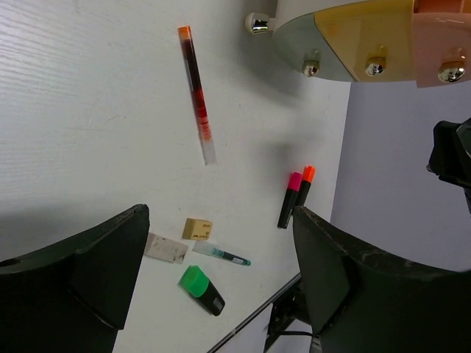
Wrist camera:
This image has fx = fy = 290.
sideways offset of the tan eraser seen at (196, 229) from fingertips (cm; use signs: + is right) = -3
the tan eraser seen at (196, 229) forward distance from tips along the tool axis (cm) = 8
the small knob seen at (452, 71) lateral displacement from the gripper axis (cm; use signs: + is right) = 23
